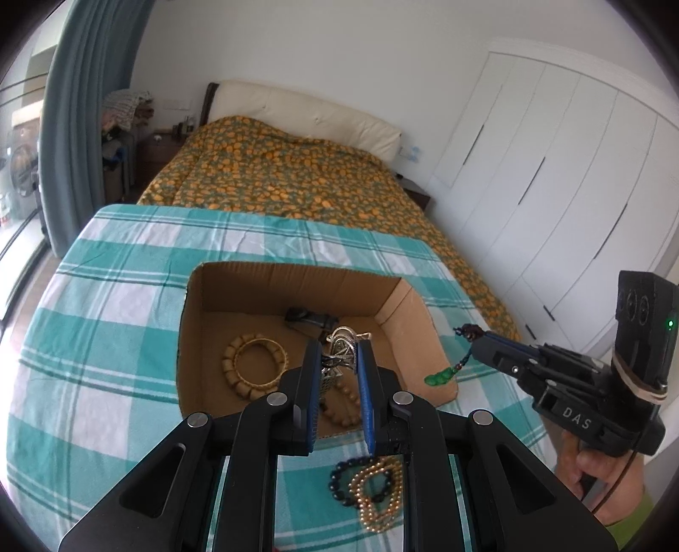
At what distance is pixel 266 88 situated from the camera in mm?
1579

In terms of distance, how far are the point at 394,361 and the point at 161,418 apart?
1.060 feet

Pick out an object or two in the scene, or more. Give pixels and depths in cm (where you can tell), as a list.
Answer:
- orange-flowered bed [288, 178]: 151.6 cm
- tan wooden bead bracelet [254, 365]
- open brown cardboard box [293, 292]: 34.5 cm
- teal-checked table [106, 305]

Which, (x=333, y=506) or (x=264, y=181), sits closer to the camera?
(x=333, y=506)

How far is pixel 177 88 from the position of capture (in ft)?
4.597

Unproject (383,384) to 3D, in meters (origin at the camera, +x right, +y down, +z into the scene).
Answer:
(0.017, 0.037, 0.089)

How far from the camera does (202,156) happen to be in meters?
1.385

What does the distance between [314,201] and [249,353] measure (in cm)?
120.0

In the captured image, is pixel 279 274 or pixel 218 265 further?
pixel 279 274

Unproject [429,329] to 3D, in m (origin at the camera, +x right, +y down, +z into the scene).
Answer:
(0.124, 0.065, 0.333)

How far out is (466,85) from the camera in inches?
75.04

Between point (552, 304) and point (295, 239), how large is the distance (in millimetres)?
1877

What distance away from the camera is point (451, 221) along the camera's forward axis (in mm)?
2391

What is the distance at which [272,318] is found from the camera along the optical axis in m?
0.362

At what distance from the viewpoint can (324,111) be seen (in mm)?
1802

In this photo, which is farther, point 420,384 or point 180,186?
point 180,186

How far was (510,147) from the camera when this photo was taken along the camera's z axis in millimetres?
1680

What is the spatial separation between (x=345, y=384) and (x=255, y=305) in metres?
0.158
